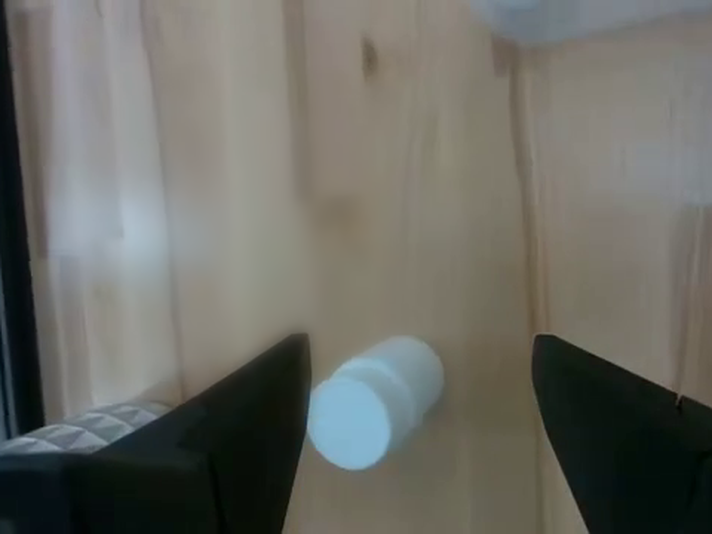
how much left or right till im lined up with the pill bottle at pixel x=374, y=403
Left by 1.2 cm.

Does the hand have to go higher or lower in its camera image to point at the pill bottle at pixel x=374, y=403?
Down.

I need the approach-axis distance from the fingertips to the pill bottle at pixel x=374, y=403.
5.9 cm.

